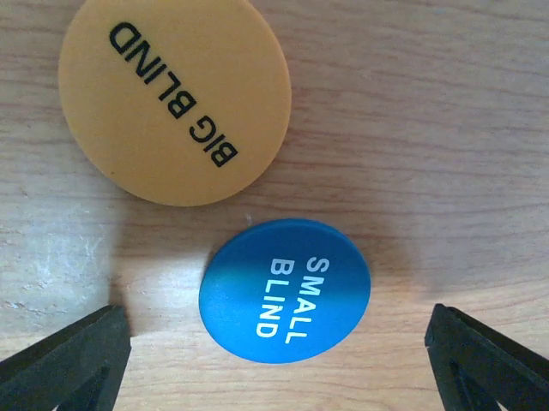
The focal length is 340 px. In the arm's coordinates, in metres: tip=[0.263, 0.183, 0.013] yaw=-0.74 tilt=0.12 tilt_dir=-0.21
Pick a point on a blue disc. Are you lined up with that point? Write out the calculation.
Blue disc: pixel (285, 289)
Going straight down, the gripper lands at: (278, 318)
Gap right in the image: about 0.002 m
Gap up in the image: about 0.010 m
Image right, in the arm's axes = (cos(yaw), sin(yaw)) = (cos(-0.74), sin(-0.74)) = (0.738, -0.674)
Image up, in the arm's axes = (-sin(yaw), cos(yaw)) = (0.674, 0.738)
Move = gap right * image right + gap up * image up = 0.002 * (0.738, -0.674) + 0.010 * (0.674, 0.738) = (0.008, 0.006) m
Goal = tip + move = (0.263, 0.183) + (0.008, 0.006) = (0.271, 0.189) m
Length of the move = sqrt(0.008^2 + 0.006^2) = 0.010 m
Lined up (within 0.02 m)? 0.010 < 0.02, so yes
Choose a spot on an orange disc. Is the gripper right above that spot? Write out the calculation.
Orange disc: pixel (175, 98)
Going straight down, the gripper lands at: (278, 318)
Gap right in the image: about -0.023 m
Gap up in the image: about 0.060 m
Image right, in the arm's axes = (cos(yaw), sin(yaw)) = (cos(-0.74), sin(-0.74)) = (0.738, -0.674)
Image up, in the arm's axes = (-sin(yaw), cos(yaw)) = (0.674, 0.738)
Move = gap right * image right + gap up * image up = -0.023 * (0.738, -0.674) + 0.060 * (0.674, 0.738) = (0.023, 0.060) m
Goal = tip + move = (0.263, 0.183) + (0.023, 0.060) = (0.286, 0.243) m
Length of the move = sqrt(0.023^2 + 0.060^2) = 0.064 m
Lined up (within 0.02 m)? 0.064 >= 0.02, so no
